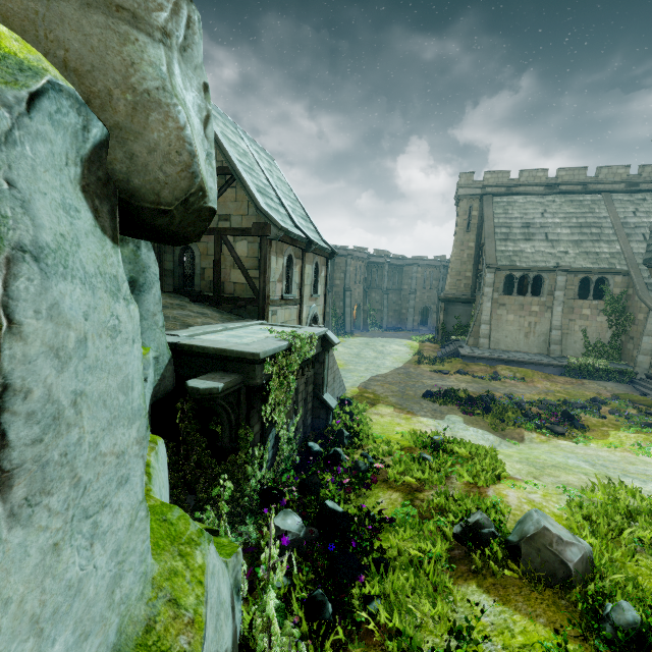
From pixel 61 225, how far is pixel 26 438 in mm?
1301

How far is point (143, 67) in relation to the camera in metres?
2.75

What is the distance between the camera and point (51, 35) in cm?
230

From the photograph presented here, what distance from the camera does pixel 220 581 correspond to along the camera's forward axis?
3703 millimetres

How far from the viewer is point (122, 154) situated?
2.67m

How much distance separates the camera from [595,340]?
24.3 metres

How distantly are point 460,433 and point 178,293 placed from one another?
13165 millimetres

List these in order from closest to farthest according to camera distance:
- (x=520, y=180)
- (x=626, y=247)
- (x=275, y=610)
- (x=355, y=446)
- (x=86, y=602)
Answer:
(x=86, y=602), (x=275, y=610), (x=355, y=446), (x=626, y=247), (x=520, y=180)

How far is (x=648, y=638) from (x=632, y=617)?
0.73ft

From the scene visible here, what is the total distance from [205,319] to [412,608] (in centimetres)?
984

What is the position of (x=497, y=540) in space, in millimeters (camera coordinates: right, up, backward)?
(2855, -3567, -5422)

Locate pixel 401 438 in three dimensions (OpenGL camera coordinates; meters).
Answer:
(2.52, -3.73, -10.81)

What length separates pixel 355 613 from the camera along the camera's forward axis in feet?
15.4

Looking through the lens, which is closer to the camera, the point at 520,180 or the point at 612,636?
the point at 612,636

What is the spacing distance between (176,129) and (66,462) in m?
2.83

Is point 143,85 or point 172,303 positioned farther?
point 172,303

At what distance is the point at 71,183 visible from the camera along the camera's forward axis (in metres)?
2.33

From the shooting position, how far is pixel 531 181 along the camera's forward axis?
2955 centimetres

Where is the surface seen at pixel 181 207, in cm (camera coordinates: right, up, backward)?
(-142, 117, -321)

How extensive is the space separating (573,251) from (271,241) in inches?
975

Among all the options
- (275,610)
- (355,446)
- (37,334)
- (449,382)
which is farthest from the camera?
(449,382)

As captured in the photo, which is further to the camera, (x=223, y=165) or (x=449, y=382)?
(x=449, y=382)

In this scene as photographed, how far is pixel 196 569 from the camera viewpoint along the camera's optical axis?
10.6 ft
